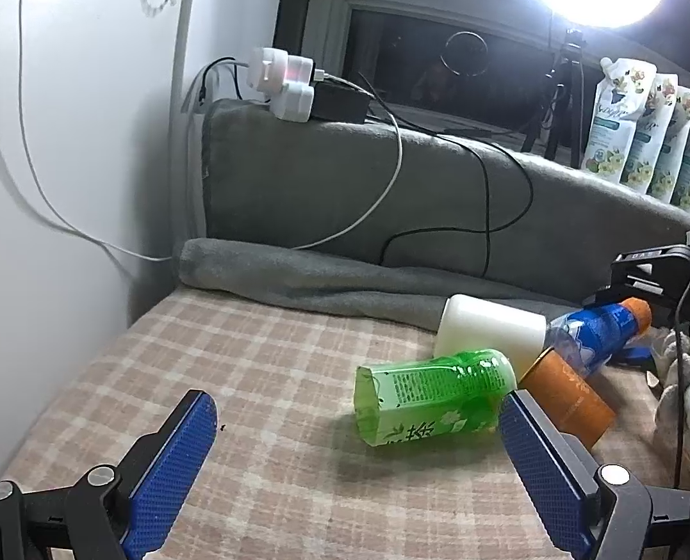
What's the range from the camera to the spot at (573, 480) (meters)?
0.066 m.

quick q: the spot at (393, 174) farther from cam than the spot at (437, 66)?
No.

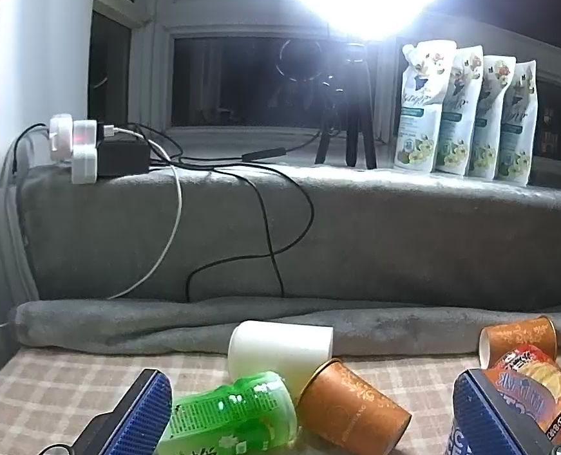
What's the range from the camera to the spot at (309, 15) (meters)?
1.044 m.

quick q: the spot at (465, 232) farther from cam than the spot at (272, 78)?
No.

